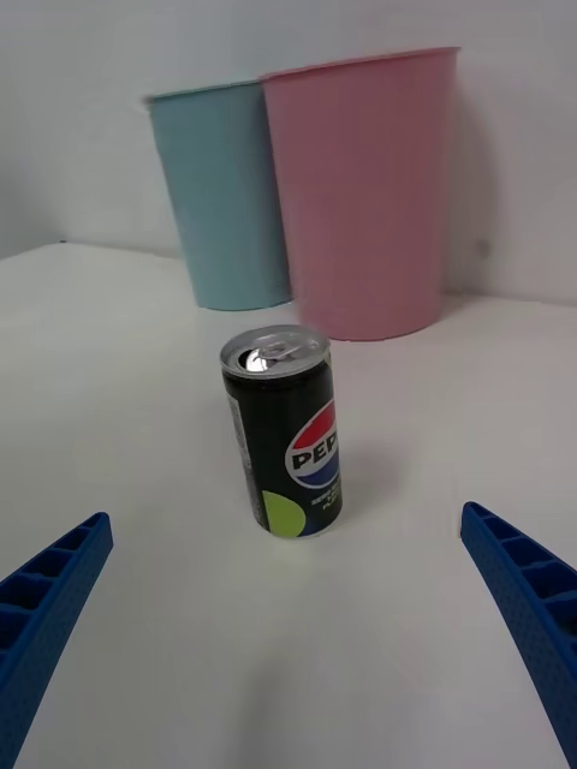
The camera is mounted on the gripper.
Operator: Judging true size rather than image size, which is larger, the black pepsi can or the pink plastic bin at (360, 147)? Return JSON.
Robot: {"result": "pink plastic bin"}
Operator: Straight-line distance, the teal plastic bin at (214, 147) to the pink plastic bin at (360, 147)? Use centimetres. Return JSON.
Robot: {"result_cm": 16.3}
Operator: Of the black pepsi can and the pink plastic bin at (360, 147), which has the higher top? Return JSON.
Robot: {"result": "pink plastic bin"}
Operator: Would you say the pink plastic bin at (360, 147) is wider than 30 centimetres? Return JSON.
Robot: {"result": false}
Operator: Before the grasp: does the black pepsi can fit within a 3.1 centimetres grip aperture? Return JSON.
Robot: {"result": false}
